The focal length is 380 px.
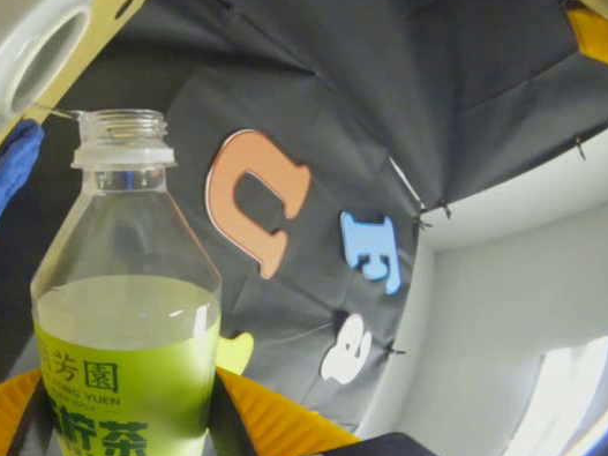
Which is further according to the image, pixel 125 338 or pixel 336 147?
pixel 336 147

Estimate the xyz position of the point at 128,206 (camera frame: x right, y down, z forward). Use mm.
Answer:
(-52, -7, 102)

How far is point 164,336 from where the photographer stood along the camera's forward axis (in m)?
0.096

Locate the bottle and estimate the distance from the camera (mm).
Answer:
[125,327], 90 mm

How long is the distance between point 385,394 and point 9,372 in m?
2.227

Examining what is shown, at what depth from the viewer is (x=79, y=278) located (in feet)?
0.296

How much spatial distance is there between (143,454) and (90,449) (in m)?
0.019

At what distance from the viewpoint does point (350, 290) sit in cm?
112.7

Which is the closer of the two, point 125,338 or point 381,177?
point 125,338

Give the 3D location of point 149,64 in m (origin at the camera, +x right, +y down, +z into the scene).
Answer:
(-0.306, -0.410, 0.688)

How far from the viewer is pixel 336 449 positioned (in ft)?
0.284

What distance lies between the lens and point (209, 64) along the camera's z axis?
0.825 metres

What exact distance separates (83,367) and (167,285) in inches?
1.48

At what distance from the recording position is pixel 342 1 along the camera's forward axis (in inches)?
35.23

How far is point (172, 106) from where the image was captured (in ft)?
2.341

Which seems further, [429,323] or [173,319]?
[429,323]

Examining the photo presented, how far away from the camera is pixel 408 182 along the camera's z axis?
164.3 cm

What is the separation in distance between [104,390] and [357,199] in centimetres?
118.9
